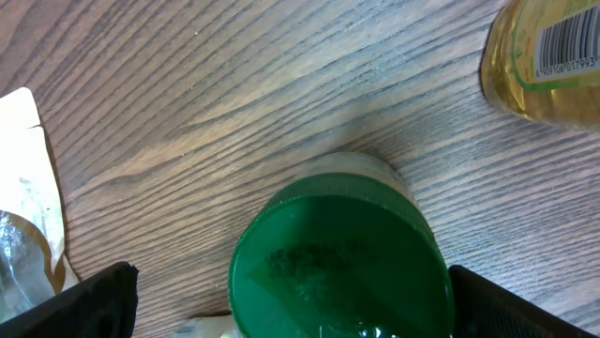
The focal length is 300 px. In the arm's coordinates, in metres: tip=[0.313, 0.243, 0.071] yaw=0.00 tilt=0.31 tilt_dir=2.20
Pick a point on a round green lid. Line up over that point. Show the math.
Round green lid: at (342, 253)
Where the gripper would land: (296, 279)
Gap right in the picture ≈ 0.014 m
Gap up in the picture ≈ 0.013 m
Picture right, in the arm's axes = (cos(yaw), sin(yaw)) = (cos(0.00), sin(0.00)) = (1.000, 0.000)
Picture up, in the arm's axes = (-sin(yaw), cos(yaw)) = (0.000, 1.000)
Move = gap right × picture right + gap up × picture up = 0.014 × (1.000, 0.000) + 0.013 × (0.000, 1.000) = (0.014, 0.013) m
Goal = tip + move = (0.313, 0.243) + (0.014, 0.013) = (0.327, 0.256) m
Distance to move = √(0.014² + 0.013²) = 0.019 m
Lined up to begin with (within 0.02 m)? 0.019 < 0.02, so yes
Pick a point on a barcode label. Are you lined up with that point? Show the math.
Barcode label: at (549, 56)
Where the gripper would land: (296, 279)
Gap right in the picture ≈ 0.075 m
Gap up in the picture ≈ 0.068 m
Picture right, in the arm's axes = (cos(yaw), sin(yaw)) = (cos(0.00), sin(0.00)) = (1.000, 0.000)
Picture up, in the arm's axes = (-sin(yaw), cos(yaw)) = (0.000, 1.000)
Move = gap right × picture right + gap up × picture up = 0.075 × (1.000, 0.000) + 0.068 × (0.000, 1.000) = (0.075, 0.068) m
Goal = tip + move = (0.313, 0.243) + (0.075, 0.068) = (0.388, 0.311) m
Distance to move = √(0.075² + 0.068²) = 0.101 m
Lined up (within 0.02 m)? 0.101 ≥ 0.02, so no
